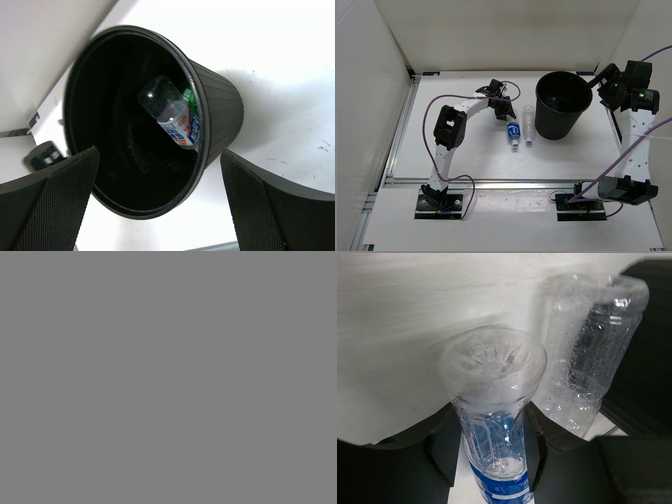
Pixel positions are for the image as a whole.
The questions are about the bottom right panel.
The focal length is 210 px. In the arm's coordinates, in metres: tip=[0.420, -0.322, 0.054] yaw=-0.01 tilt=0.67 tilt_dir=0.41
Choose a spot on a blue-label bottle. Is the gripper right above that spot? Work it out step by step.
Blue-label bottle: pixel (493, 410)
Going straight down, the gripper lands at: (493, 403)
Offset right in the image ≈ -0.006 m
Offset up in the image ≈ 0.004 m
Image right, in the arm's axes = (cos(yaw), sin(yaw)) = (cos(-0.01), sin(-0.01)) = (1.000, -0.010)
Image up, in the arm's axes = (-sin(yaw), cos(yaw)) = (0.010, 1.000)
Move = offset right × image right + offset up × image up = -0.006 × (1.000, -0.010) + 0.004 × (0.010, 1.000) = (-0.006, 0.004) m
Goal = tip + move = (0.420, -0.322) + (-0.006, 0.004) = (0.414, -0.318) m
Length of the move = √((-0.006)² + 0.004²) = 0.007 m
Lined up (within 0.02 m)? 0.007 < 0.02, so yes
